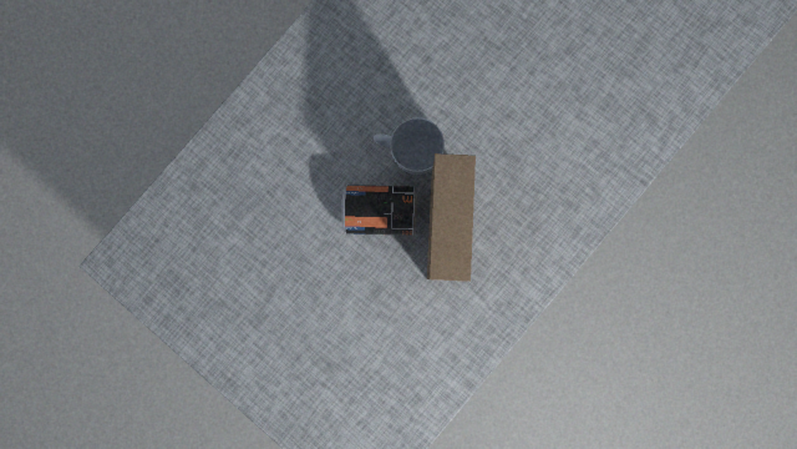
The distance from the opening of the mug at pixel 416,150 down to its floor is 79 mm.
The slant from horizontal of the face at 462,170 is 0 deg.
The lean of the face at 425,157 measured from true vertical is 90 deg.
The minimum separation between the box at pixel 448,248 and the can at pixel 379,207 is 20 mm.
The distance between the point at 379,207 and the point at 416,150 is 132 mm.
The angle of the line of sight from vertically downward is 5 deg.
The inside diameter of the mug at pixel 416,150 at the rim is 76 mm.
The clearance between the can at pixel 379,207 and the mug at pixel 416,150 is 18 mm.
